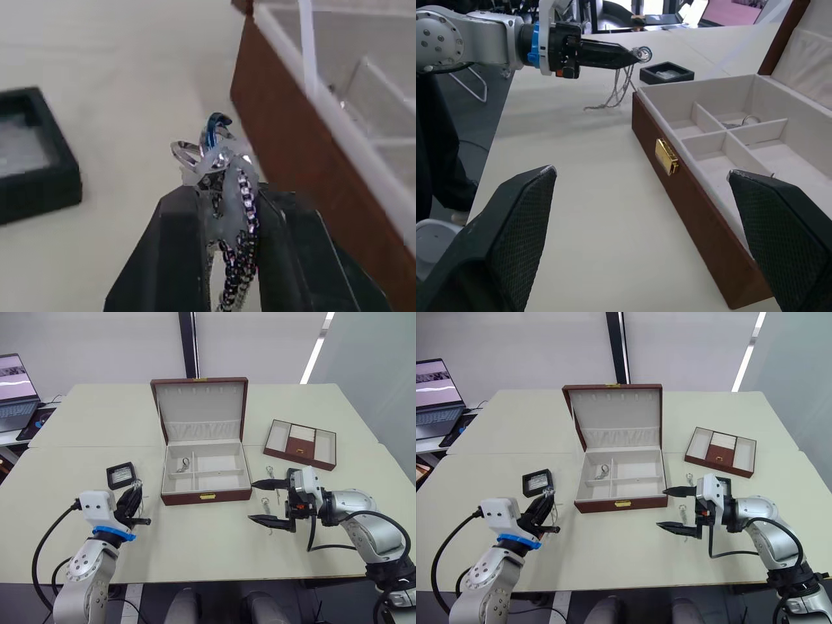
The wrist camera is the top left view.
Give me the range from the camera to the spot at pixel column 201, row 170. Tell me briefly.
Close to 9.8 cm.
What margin of depth does the spot at pixel column 404, row 74 have over the spot at pixel column 218, row 158? Tell me briefly.
18.2 cm behind.
Work out how far the spot at pixel column 1, row 161 is from the camera's viewpoint. Tell me briefly.
19.0 cm from the camera.
how far away is the spot at pixel column 337, row 150 from the camera in this shot
Tell me briefly.
The depth is 15.3 cm.
How far back from the lens is the spot at pixel column 7, row 145? Tell me briefly.
Its depth is about 19.8 cm.
